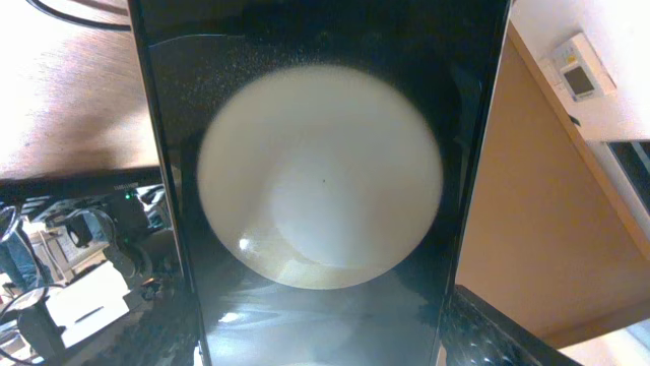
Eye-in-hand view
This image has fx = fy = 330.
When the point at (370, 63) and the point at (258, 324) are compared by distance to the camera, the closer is the point at (370, 63).
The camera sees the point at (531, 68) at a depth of 81.6 centimetres.
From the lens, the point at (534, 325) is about 83.3 centimetres away.
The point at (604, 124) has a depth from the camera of 67.7 centimetres.
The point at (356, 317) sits 9.4 centimetres from the camera.
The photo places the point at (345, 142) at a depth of 7.5 centimetres.
